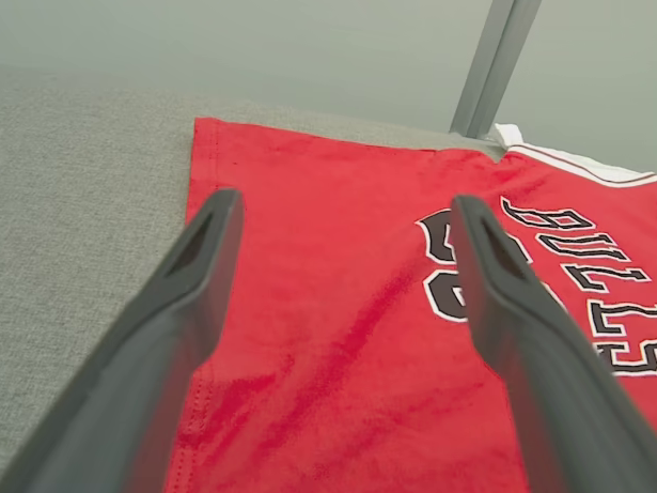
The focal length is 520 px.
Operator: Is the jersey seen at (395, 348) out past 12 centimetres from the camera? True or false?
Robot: True.
